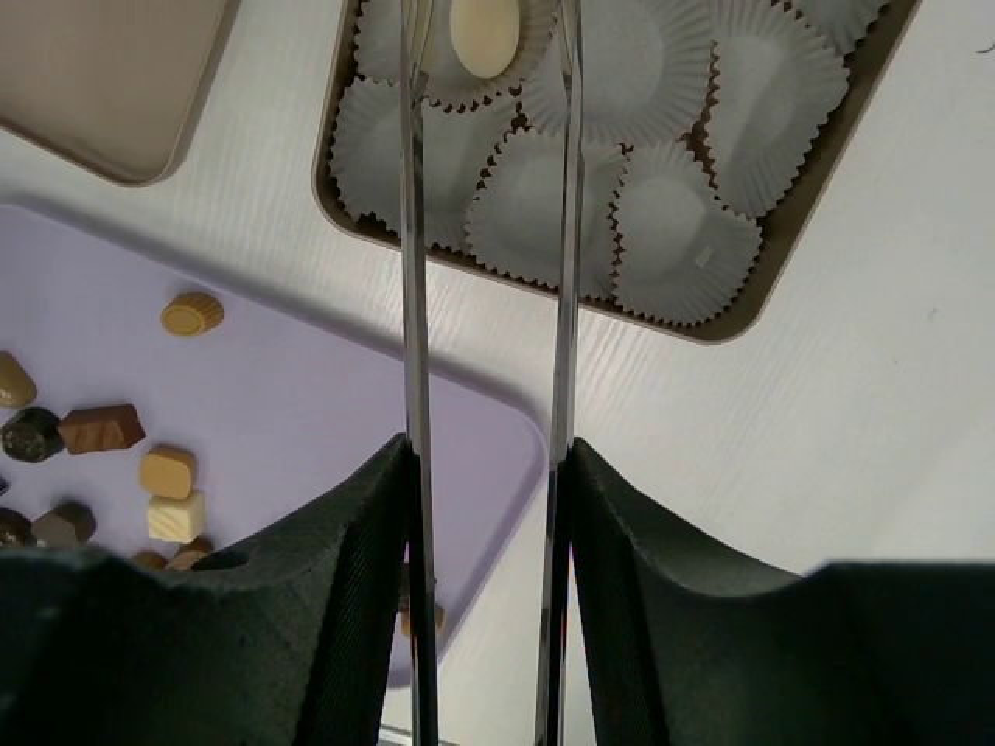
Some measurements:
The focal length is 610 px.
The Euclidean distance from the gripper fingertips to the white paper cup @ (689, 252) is 18.1 cm.
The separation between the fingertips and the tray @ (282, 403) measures 20.2 cm.
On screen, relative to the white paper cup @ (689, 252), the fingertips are lower.
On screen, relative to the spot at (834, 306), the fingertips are lower.
